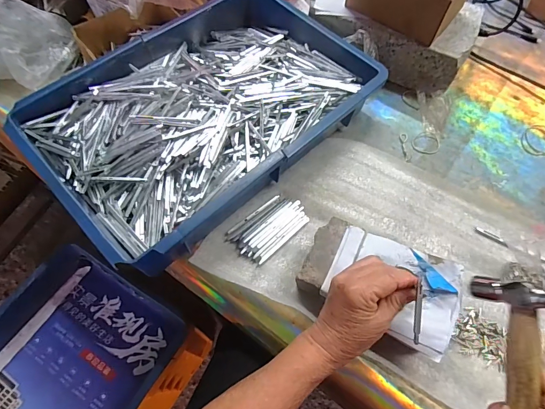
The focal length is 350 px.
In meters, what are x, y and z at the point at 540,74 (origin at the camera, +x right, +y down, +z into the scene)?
(0.454, -0.219, 0.588)

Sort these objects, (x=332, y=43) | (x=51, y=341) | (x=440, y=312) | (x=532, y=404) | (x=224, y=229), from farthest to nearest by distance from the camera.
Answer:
(x=51, y=341) > (x=332, y=43) > (x=224, y=229) > (x=440, y=312) > (x=532, y=404)

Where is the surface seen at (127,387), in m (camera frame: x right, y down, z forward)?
(-0.246, 0.311, 0.589)

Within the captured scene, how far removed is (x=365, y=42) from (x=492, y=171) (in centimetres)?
26.1

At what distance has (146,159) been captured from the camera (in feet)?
1.449

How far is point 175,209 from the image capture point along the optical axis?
1.444 feet

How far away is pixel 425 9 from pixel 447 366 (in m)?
0.448

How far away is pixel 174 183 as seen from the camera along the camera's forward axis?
447 millimetres

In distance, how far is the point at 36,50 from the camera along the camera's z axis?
55.6 centimetres

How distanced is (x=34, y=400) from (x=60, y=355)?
0.071m

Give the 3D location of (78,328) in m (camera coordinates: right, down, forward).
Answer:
(-0.347, 0.223, 0.625)

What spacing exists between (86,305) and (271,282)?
0.423m

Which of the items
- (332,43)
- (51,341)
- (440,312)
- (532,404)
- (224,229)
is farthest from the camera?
(51,341)

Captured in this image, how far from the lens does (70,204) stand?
376 mm

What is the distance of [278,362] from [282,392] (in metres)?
0.024

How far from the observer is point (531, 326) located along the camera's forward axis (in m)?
0.252

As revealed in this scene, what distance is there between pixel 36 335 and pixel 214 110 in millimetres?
513

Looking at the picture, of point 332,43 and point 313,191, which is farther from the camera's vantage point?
point 332,43

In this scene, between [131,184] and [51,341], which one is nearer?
[131,184]

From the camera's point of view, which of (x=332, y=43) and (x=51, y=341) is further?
(x=51, y=341)

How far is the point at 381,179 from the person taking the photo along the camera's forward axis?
47.1cm

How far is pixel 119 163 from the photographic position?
0.436 metres

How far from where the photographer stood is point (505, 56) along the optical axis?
1.980 ft
